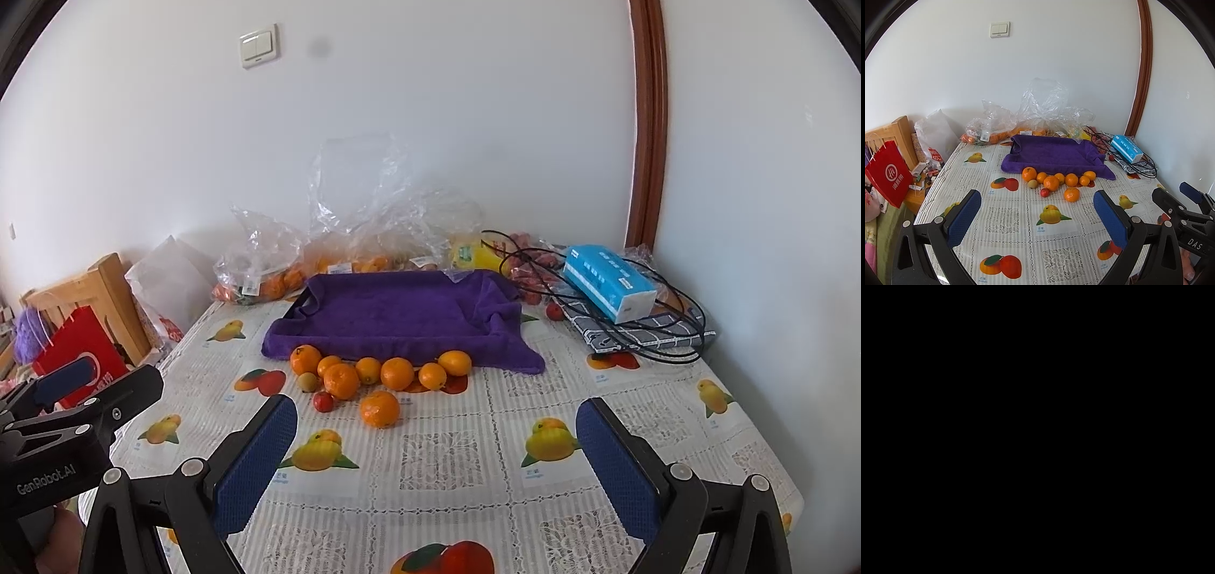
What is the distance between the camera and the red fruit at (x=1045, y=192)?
34.8 centimeters

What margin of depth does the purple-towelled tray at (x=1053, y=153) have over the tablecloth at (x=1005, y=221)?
26.0 centimeters

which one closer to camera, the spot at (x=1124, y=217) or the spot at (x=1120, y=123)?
The spot at (x=1124, y=217)

